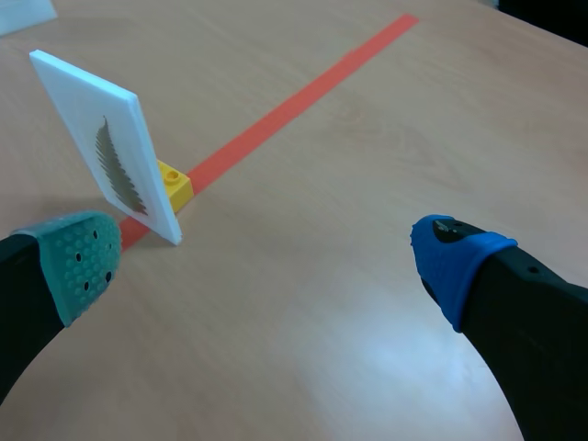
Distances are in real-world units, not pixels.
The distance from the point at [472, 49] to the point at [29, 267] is 449 mm.
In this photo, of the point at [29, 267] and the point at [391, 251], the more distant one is the point at [391, 251].
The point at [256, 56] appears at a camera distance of 359 mm.
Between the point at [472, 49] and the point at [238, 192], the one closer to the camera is the point at [238, 192].
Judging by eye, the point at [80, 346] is 199 mm from the camera.
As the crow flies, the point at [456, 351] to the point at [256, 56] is 314 mm.
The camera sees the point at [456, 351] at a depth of 213 mm.
